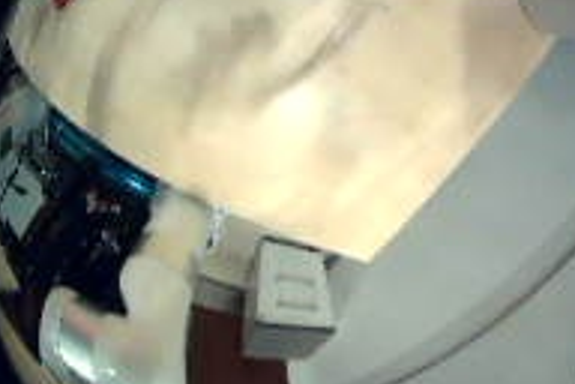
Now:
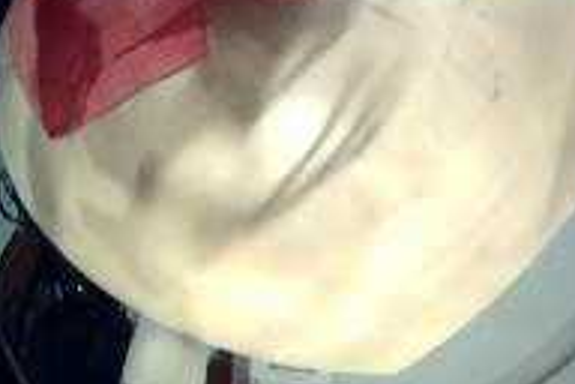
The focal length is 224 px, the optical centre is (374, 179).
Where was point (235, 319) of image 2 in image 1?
[237, 176]
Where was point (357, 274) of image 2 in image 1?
[315, 133]
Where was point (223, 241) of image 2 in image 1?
[234, 108]
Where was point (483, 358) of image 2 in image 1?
[467, 284]
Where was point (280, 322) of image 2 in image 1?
[267, 178]
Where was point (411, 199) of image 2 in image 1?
[341, 78]
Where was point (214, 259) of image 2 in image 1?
[228, 122]
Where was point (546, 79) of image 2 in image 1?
[432, 0]
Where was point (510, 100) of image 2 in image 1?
[400, 15]
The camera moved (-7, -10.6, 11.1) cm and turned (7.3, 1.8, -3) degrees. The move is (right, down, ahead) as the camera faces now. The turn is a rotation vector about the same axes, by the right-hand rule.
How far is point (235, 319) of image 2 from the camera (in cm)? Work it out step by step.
Match in image 1: (237, 176)
Lens distortion: too large to triangulate
Depth by eye ≈ 16.3 cm
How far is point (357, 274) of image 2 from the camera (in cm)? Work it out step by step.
Match in image 1: (315, 133)
Lens distortion: small
Without the rotation = (315, 133) rotated by (-7.3, -1.8, 3) degrees = (310, 159)
Shift in y = 159 - 274 = -115 px
Pixels from centre = 159 - 179 = -20 px
Depth = (focal length × move down - pixels from centre × move ahead) / shift = (224 × (-10.6) - (-20) × 11.1) / (-115) = (-2374.4 - (-222)) / (-115) = -2152.4 / (-115) = 18.7 cm
